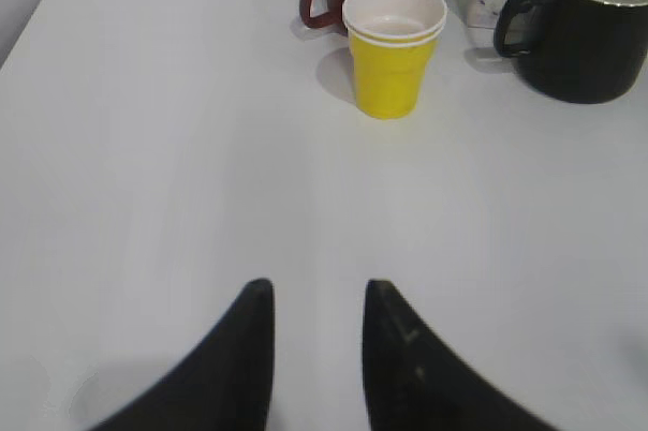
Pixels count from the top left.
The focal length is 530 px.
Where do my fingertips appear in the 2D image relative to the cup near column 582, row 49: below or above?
Below.
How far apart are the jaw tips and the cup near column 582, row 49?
Roughly 35.1 centimeters.
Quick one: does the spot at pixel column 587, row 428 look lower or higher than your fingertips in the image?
Lower.
